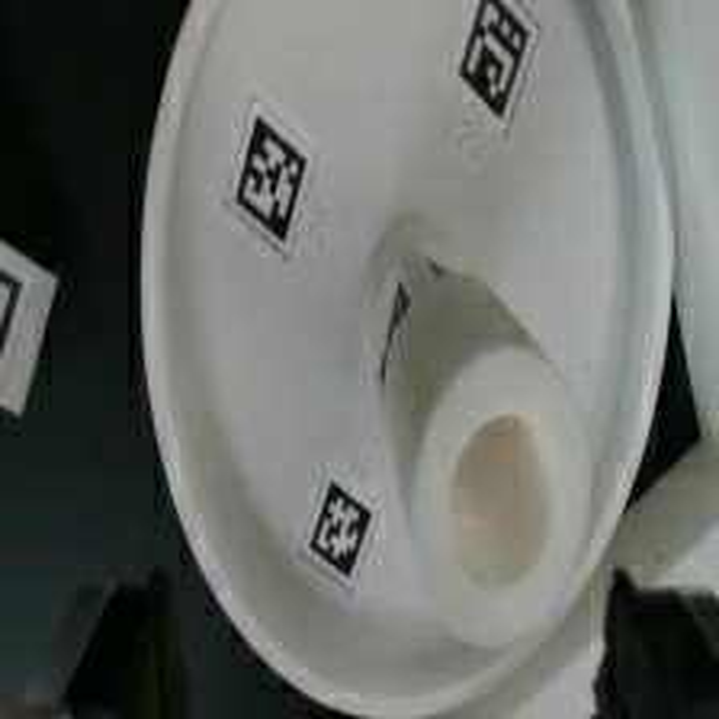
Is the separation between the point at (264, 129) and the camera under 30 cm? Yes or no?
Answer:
yes
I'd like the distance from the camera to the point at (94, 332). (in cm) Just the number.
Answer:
19.4
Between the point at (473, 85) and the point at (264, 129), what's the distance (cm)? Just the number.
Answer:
7.8
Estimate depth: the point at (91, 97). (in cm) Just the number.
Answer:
18.0
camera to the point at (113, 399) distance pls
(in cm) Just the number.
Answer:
19.9
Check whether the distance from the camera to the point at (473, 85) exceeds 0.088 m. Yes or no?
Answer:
yes
